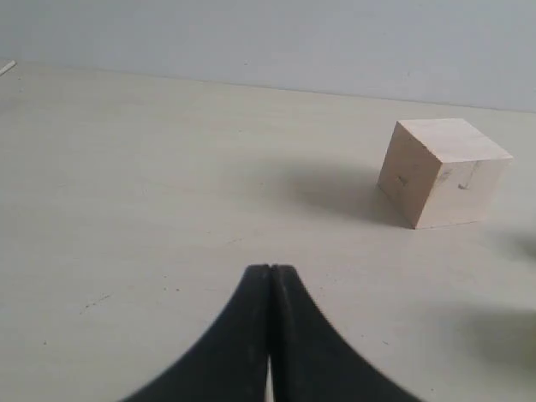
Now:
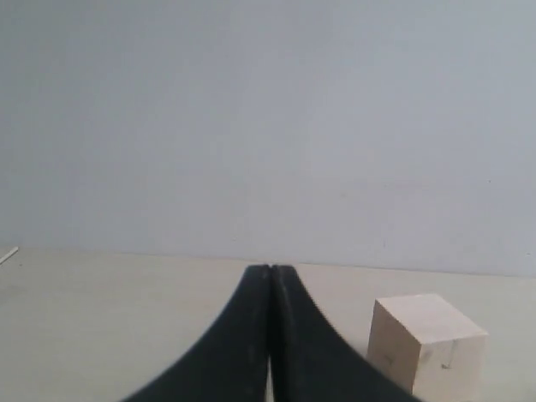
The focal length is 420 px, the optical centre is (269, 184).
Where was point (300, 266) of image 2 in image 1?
[315, 95]
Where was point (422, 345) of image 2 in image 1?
[442, 164]
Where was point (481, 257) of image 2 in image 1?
[511, 91]
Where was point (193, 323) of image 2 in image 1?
[203, 142]
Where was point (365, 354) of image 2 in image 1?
[377, 177]
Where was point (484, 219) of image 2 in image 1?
[524, 48]
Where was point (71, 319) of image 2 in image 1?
[77, 132]
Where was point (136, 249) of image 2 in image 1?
[140, 69]
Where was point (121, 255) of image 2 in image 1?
[124, 75]
